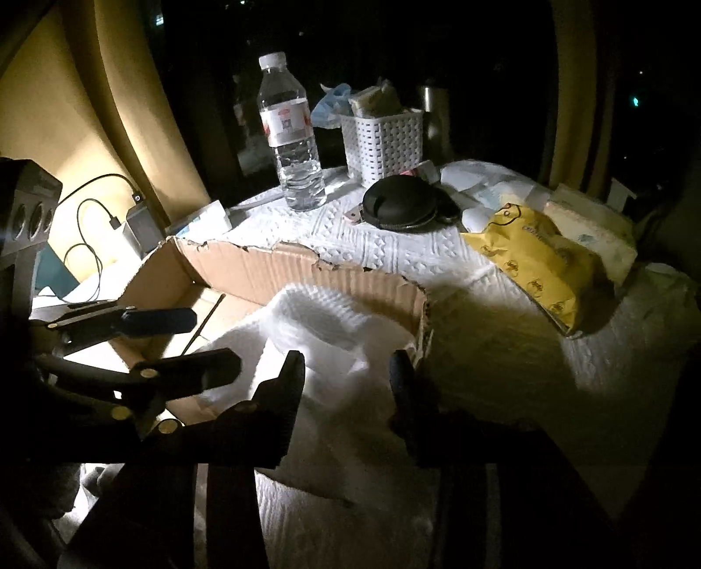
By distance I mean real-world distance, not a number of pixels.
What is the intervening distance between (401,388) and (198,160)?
0.439 meters

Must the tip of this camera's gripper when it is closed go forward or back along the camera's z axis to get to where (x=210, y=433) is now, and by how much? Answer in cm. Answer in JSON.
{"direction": "back", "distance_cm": 6.7}

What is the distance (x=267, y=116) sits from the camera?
10.53 inches

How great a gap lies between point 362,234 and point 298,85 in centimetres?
20.6

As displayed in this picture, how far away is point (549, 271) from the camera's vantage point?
18.2 cm

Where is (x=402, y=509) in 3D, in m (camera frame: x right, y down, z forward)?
(0.035, 0.142, 0.124)

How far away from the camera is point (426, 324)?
14.0 cm

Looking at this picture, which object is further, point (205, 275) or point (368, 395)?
point (205, 275)

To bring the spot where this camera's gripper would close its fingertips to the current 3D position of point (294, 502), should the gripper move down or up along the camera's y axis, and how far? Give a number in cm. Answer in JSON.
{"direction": "down", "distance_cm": 10.8}

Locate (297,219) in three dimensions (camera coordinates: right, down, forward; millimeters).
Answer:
(-67, -90, 355)

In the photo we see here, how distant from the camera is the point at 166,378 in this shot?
8.5 centimetres

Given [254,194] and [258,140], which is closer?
[254,194]

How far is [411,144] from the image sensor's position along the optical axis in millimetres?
349

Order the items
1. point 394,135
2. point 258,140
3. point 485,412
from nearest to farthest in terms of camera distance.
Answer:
1. point 485,412
2. point 394,135
3. point 258,140

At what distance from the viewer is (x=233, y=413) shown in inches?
2.83

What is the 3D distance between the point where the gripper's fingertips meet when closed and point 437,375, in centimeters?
9.5

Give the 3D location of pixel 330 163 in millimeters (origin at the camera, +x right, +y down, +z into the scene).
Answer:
(-32, -232, 472)

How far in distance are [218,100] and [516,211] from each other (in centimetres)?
45.0

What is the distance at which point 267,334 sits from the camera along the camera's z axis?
0.595 ft

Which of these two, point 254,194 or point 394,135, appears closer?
point 394,135

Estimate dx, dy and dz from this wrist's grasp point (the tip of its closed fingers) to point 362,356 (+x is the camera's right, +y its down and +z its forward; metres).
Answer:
(0.008, 0.004, 0.019)

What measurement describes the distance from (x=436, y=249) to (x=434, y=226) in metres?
0.043

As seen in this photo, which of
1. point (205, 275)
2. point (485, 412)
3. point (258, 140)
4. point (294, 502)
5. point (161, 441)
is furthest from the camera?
point (258, 140)

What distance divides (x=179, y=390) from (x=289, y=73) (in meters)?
0.339

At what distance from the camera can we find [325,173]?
0.452m

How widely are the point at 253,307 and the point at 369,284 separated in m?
0.131

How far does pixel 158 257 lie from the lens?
233 mm
